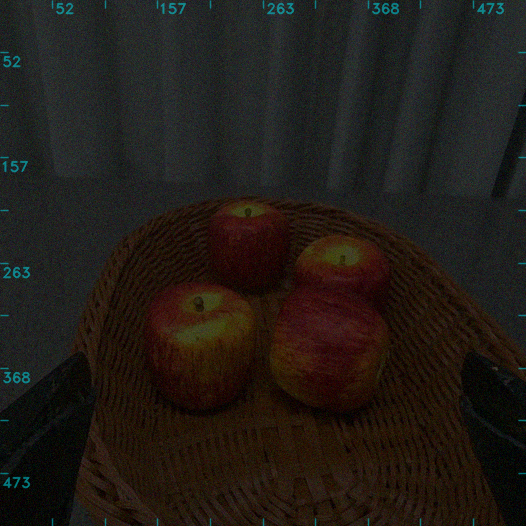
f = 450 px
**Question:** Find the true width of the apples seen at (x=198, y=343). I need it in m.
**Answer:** 0.062

